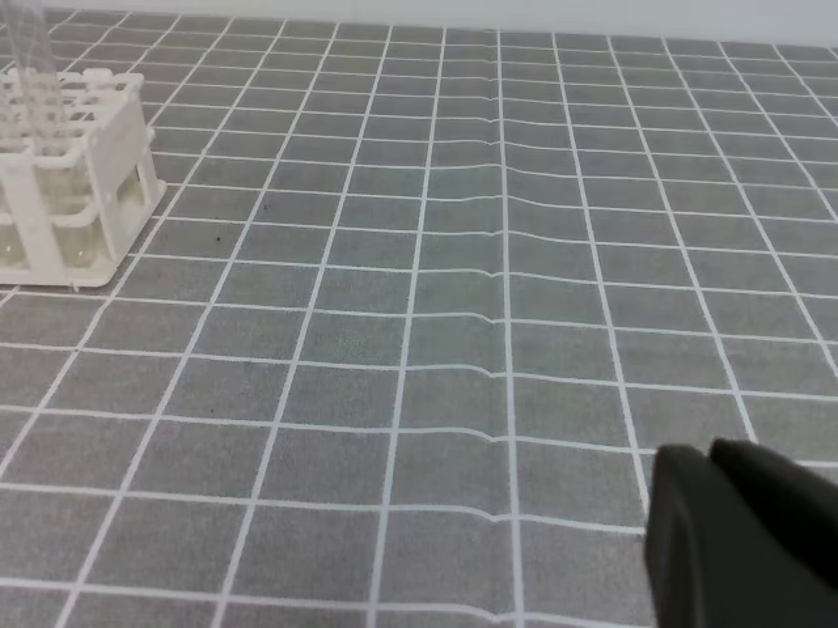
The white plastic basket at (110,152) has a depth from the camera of 38.0 centimeters.
